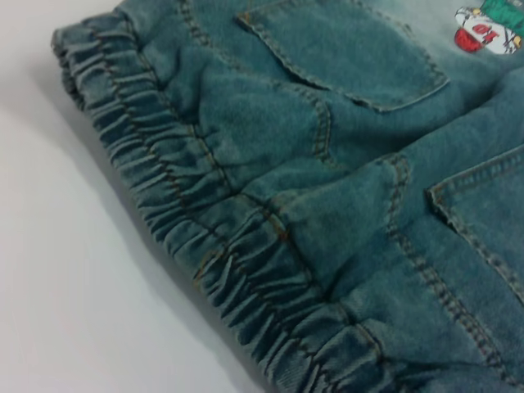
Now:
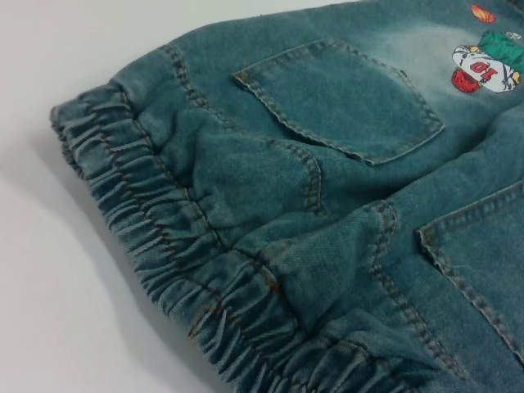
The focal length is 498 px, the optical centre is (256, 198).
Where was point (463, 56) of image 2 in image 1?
[465, 17]
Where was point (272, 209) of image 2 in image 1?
[280, 149]
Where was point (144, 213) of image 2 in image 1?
[148, 148]
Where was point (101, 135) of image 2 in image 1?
[104, 64]
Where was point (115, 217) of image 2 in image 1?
[118, 150]
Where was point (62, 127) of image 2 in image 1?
[65, 51]
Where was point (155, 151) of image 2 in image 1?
[159, 87]
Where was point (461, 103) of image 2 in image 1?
[463, 61]
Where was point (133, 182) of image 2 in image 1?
[137, 116]
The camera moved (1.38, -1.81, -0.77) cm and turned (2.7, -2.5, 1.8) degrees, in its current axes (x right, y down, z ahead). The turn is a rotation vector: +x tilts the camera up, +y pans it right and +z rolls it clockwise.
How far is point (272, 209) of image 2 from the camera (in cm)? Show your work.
Same point in image 1: (280, 149)
Lens distortion: small
With the camera's turn undone = (280, 149) rotated by (-2.7, 2.5, -1.8) degrees = (301, 171)
Parallax in y = 171 - 209 = -38 px
Pixels from centre = 171 - 198 = -27 px
Depth = (focal length × move down - pixels from centre × move ahead) / parallax = (498 × (-1.81) - (-27) × (-0.77)) / (-38) = (-901.38 - 20.79) / (-38) = -922.17 / (-38) = 24.3 cm
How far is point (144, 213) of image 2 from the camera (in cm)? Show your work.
Same point in image 1: (148, 148)
Lens distortion: small
With the camera's turn undone = (148, 148) rotated by (-2.7, 2.5, -1.8) degrees = (170, 175)
Parallax in y = 175 - 213 = -38 px
Pixels from centre = 175 - 198 = -23 px
Depth = (focal length × move down - pixels from centre × move ahead) / parallax = (498 × (-1.81) - (-23) × (-0.77)) / (-38) = (-901.38 - 17.71) / (-38) = -919.09 / (-38) = 24.2 cm
